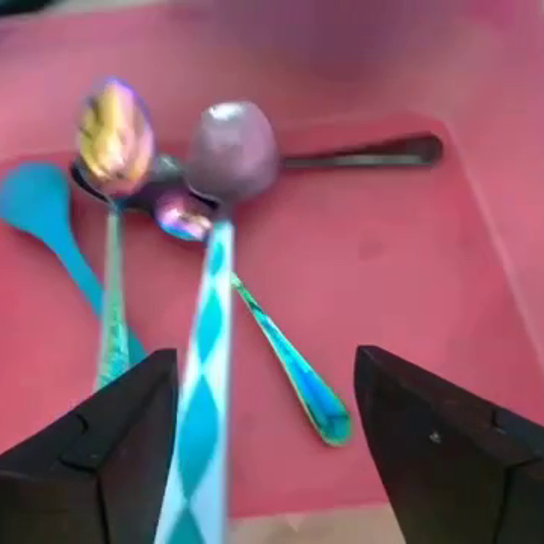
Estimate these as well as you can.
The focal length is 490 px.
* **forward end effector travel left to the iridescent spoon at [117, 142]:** 5 inches.
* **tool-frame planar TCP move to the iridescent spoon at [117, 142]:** Left by 2 inches, up by 2 inches.
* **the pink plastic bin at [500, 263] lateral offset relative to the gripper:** Right by 4 inches.
